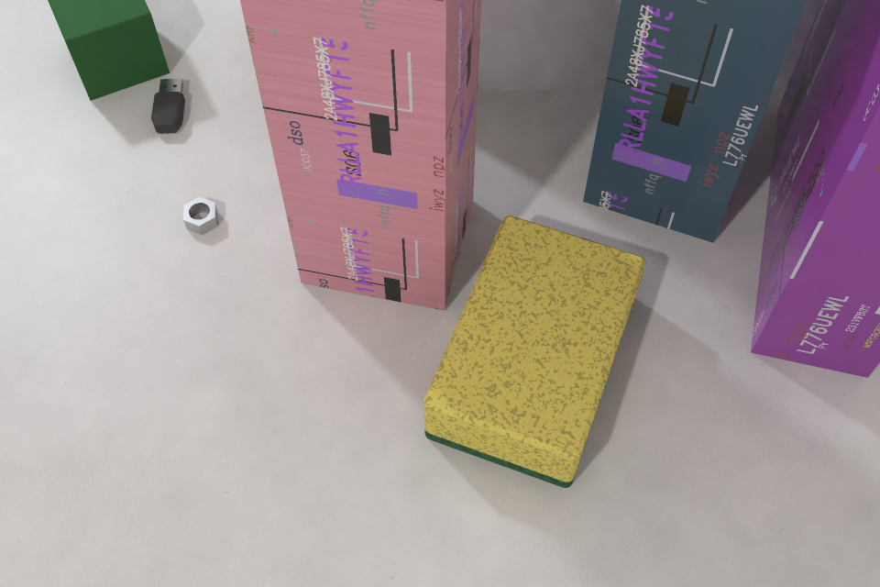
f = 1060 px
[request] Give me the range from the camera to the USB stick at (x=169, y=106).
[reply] about 577 mm
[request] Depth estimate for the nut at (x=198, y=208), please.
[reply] about 550 mm
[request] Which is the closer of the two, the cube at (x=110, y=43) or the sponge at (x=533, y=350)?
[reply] the sponge
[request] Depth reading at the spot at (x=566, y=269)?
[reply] about 491 mm
